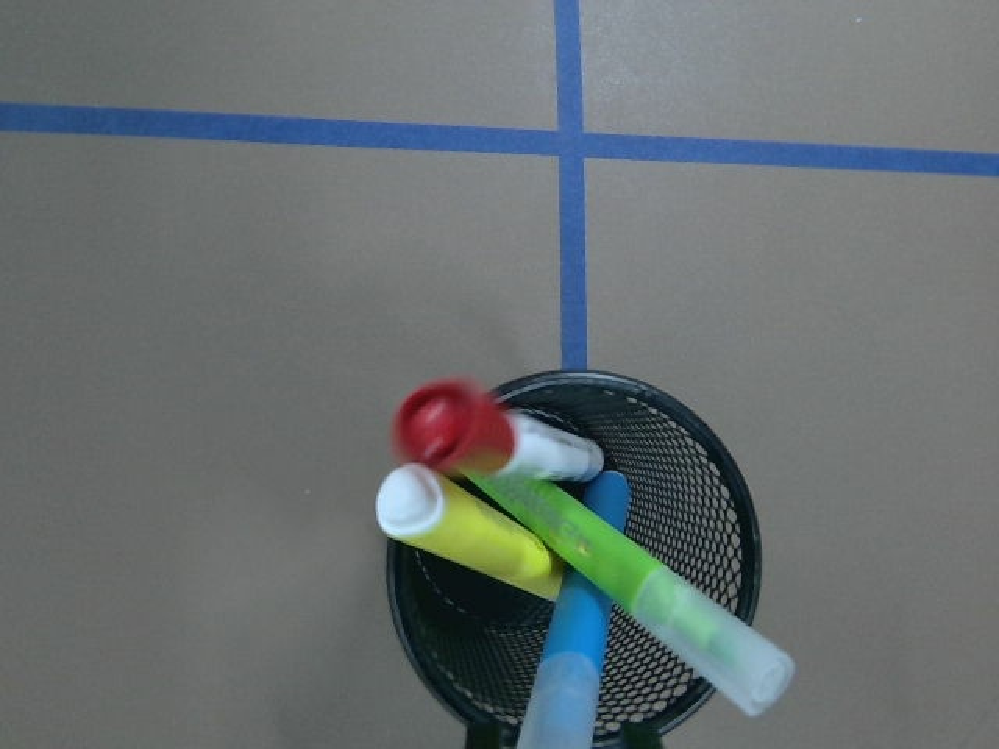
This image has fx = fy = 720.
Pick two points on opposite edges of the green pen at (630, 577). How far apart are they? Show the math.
Real size ≈ 1.4 cm
Opposite edges: (613, 598), (650, 554)
Apparent size = √((650 - 613)² + (598 - 554)²) = 57 px
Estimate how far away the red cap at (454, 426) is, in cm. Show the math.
Real size ≈ 1.9 cm
Opposite edges: (454, 379), (454, 470)
Apparent size = 470 - 379 = 91 px
Distance from the camera = focal length · real size / apparent size = 720 · 1.9 / 91 = 15.0 cm
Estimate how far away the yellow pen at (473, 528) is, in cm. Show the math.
Real size ≈ 1.4 cm
Opposite edges: (457, 563), (486, 504)
Apparent size = √((486 - 457)² + (563 - 504)²) = 66 px
Distance from the camera = focal length · real size / apparent size = 720 · 1.4 / 66 = 15.3 cm
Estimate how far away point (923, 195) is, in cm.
29.8
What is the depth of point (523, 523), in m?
0.19
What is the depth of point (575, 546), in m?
0.18
